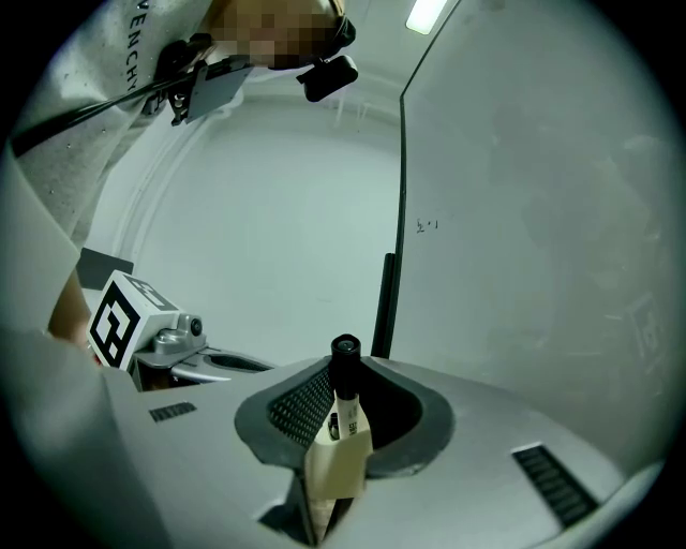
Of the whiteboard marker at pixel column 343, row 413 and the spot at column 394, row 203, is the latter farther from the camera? Yep
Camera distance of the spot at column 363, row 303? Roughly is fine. ~139 cm
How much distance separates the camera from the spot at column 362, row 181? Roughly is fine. ~159 cm
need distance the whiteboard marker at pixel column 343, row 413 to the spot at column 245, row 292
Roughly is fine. ~137 cm
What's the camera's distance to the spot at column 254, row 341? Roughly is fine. ~117 cm
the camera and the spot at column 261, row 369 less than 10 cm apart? Nope
